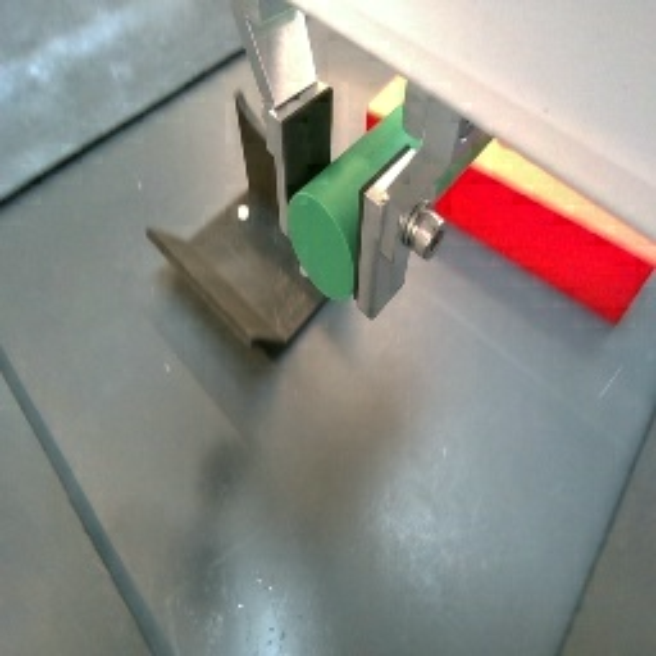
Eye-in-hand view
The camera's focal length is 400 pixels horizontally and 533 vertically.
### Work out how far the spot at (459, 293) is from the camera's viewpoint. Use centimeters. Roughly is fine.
About 31 cm.

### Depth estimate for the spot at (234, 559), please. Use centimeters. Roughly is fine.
About 23 cm.

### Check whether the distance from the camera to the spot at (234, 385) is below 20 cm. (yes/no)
No.

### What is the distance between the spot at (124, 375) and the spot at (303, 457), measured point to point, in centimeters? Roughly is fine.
About 14 cm.

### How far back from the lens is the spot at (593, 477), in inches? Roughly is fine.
About 9 in.

